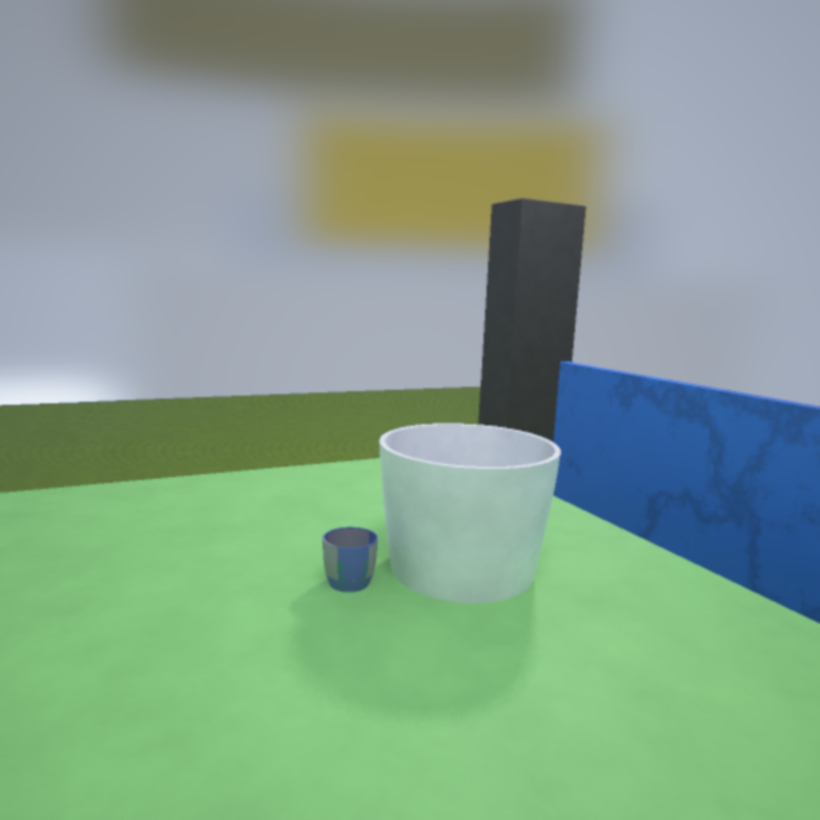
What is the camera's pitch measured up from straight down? Approximately 79°
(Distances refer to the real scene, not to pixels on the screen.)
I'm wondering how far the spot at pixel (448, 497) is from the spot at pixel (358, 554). Approximately 8.9 cm
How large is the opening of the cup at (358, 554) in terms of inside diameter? Approximately 4.3 cm
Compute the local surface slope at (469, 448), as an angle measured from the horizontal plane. Approximately 85°
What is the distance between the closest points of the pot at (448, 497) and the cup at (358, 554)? Approximately 1.2 cm
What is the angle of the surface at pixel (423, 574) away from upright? Approximately 9°
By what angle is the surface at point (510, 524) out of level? Approximately 84°
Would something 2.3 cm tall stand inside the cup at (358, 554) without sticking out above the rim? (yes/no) Yes
